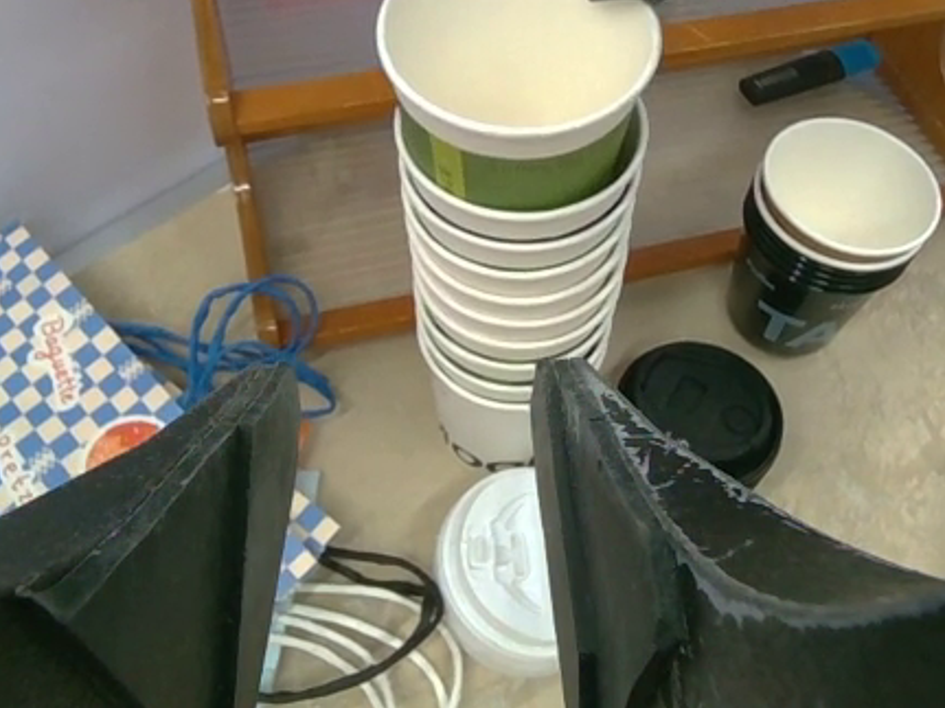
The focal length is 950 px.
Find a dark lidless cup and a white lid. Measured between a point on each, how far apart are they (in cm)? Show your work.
Dark lidless cup: at (829, 231), depth: about 45.4 cm
White lid: at (490, 564), depth: about 42.7 cm
Difference across the image: about 22.3 cm
Depth difference = 45.4 - 42.7 = 2.7 cm
Total distance = sqrt(difference across the image^2 + depth difference^2) = sqrt(22.3^2 + 2.7^2) = 22.5 cm
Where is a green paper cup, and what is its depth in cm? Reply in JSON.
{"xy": [516, 71], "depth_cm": 33.3}
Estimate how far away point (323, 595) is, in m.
0.459
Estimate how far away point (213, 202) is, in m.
0.612
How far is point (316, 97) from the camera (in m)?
0.448
